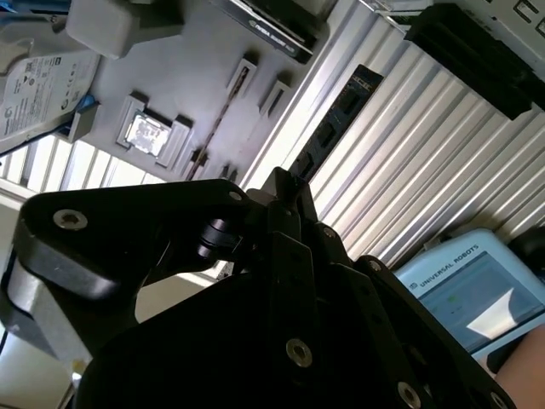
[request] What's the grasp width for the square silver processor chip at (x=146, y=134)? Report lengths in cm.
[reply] Approx. 3.7 cm.
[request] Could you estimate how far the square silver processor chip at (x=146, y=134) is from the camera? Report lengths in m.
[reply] Approx. 0.331 m.
